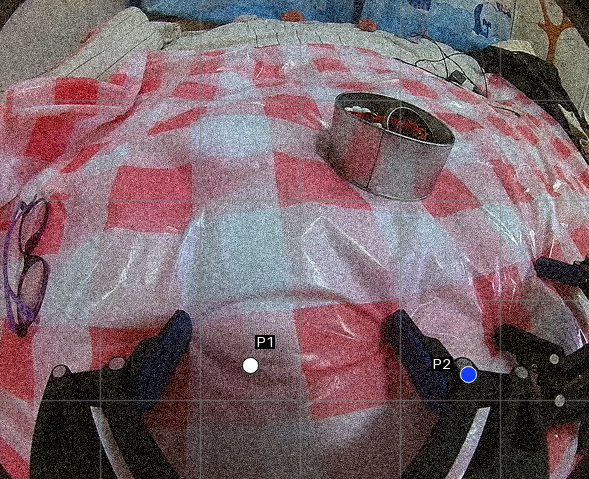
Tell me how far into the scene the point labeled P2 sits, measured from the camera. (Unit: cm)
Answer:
5.5 cm
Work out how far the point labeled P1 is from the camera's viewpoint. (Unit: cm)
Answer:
8.8 cm
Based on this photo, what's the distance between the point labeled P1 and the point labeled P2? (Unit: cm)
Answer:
8.3 cm
